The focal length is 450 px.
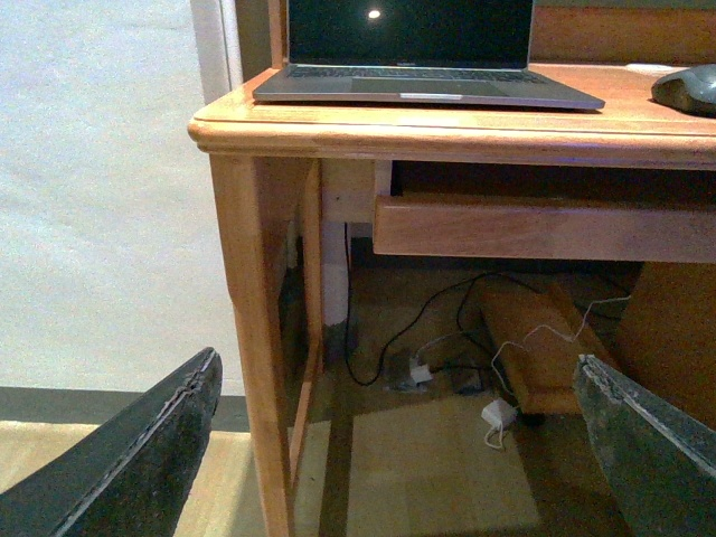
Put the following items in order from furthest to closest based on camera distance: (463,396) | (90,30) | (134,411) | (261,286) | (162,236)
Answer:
(463,396) > (162,236) > (90,30) > (261,286) > (134,411)

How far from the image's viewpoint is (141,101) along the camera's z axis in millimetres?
617

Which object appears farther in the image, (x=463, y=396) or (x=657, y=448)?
(x=463, y=396)

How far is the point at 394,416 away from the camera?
1.02 meters

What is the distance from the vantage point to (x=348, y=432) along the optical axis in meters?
0.97

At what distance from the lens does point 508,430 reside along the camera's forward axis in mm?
988

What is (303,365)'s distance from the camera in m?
1.11

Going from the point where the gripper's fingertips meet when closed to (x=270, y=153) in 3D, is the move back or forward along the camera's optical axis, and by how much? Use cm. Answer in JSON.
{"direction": "forward", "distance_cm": 23.6}

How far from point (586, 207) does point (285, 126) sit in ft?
0.82

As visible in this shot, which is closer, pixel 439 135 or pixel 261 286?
pixel 439 135

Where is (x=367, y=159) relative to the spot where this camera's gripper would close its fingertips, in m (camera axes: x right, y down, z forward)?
(-0.001, -0.109, 0.237)

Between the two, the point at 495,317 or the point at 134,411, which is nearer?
the point at 134,411

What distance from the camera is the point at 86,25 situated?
56.9 centimetres

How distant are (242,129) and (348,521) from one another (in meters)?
0.74

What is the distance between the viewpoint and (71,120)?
62.9cm

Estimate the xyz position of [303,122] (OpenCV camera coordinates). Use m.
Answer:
(-0.040, -0.114, 0.333)

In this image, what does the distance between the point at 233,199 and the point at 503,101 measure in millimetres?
241

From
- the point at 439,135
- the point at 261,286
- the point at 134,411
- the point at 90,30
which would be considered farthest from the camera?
the point at 90,30

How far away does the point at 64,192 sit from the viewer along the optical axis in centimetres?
68.3

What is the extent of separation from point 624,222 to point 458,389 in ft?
2.57

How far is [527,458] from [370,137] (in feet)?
2.79

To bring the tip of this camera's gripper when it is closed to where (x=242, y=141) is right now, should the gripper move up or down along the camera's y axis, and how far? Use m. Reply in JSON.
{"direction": "up", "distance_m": 0.121}

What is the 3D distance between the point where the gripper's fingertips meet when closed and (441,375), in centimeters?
106.9

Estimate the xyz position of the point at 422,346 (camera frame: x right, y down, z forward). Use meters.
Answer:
(0.174, 0.192, 1.201)

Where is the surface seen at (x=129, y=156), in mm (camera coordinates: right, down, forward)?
(-337, -176, 655)

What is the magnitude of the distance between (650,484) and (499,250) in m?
0.32

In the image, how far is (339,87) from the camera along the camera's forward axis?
400 millimetres
